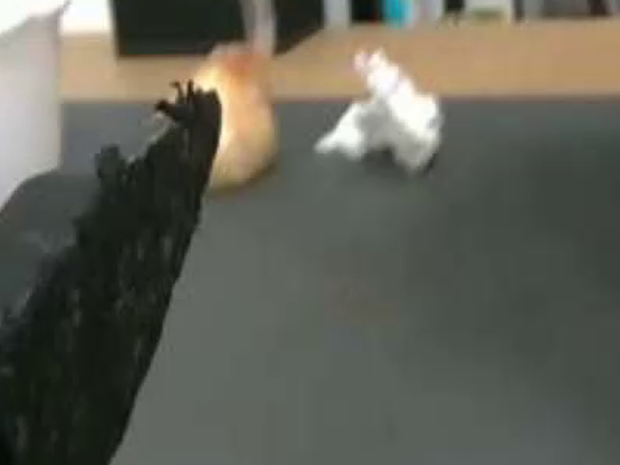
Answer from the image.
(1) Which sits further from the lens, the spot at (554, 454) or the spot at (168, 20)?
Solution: the spot at (168, 20)
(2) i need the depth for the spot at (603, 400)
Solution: roughly 28.5 centimetres
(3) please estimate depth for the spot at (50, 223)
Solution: roughly 9.6 centimetres
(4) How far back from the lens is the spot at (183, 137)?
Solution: roughly 11.9 centimetres
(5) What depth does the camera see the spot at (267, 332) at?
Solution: roughly 36.5 centimetres
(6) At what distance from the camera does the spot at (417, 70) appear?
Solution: roughly 69.0 centimetres
